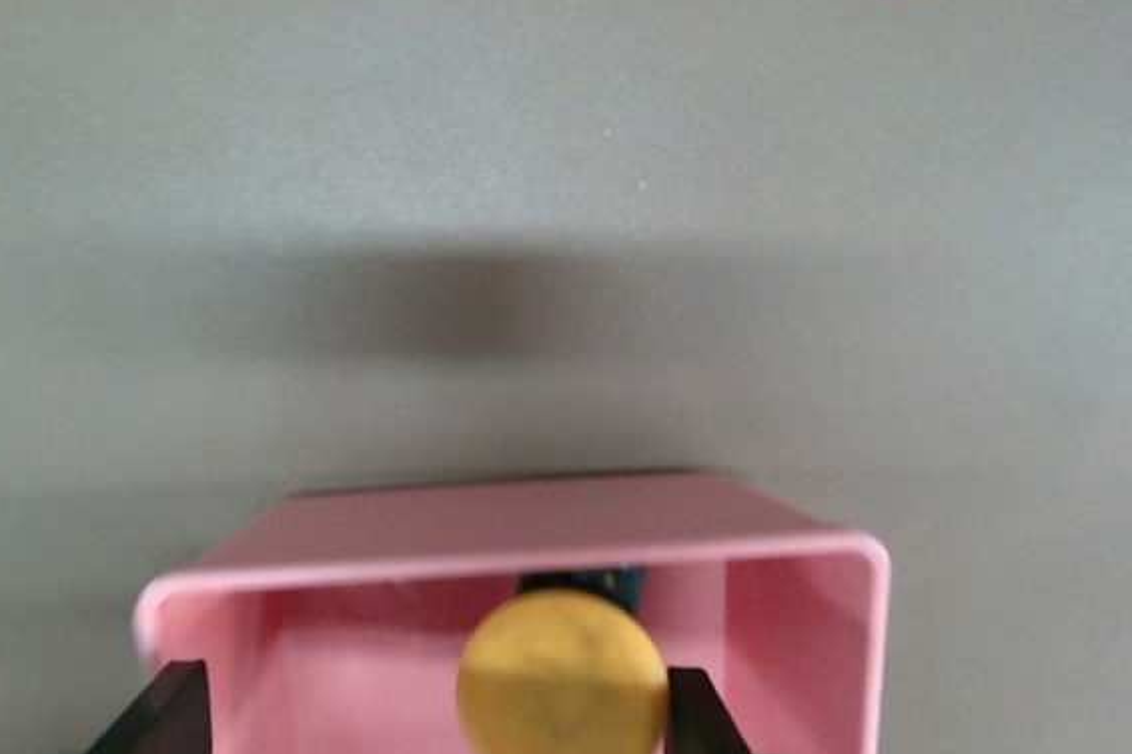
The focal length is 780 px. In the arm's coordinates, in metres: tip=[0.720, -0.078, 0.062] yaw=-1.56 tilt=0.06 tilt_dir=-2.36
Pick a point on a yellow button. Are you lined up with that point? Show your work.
Yellow button: pixel (561, 700)
Where the gripper would land: (447, 583)
Error right in the image: about 0.021 m
Error up in the image: about 0.010 m (measured in the arm's xy plane; from this camera angle, the point appears below the landing spot)
Image right, in the arm's axes = (cos(yaw), sin(yaw)) = (cos(-1.56), sin(-1.56)) = (0.011, -1.000)
Image up, in the arm's axes = (-sin(yaw), cos(yaw)) = (1.000, 0.011)
Move = error right * image right + error up * image up = 0.021 * (0.011, -1.000) + 0.010 * (1.000, 0.011) = (0.010, -0.021) m
Goal = tip + move = (0.720, -0.078) + (0.010, -0.021) = (0.730, -0.099) m
Distance to move = sqrt(0.010^2 + (-0.021)^2) = 0.023 m
Lined up (within 0.02 m)? 0.023 >= 0.02, so no
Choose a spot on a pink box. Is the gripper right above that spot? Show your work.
Pink box: pixel (511, 514)
Where the gripper would land: (447, 583)
Error right in the image: about 0.016 m
Error up in the image: about 0.029 m
Image right, in the arm's axes = (cos(yaw), sin(yaw)) = (cos(-1.56), sin(-1.56)) = (0.011, -1.000)
Image up, in the arm's axes = (-sin(yaw), cos(yaw)) = (1.000, 0.011)
Move = error right * image right + error up * image up = 0.016 * (0.011, -1.000) + 0.029 * (1.000, 0.011) = (0.029, -0.016) m
Goal = tip + move = (0.720, -0.078) + (0.029, -0.016) = (0.749, -0.094) m
Distance to move = sqrt(0.029^2 + (-0.016)^2) = 0.033 m
Lined up (within 0.02 m)? 0.033 >= 0.02, so no
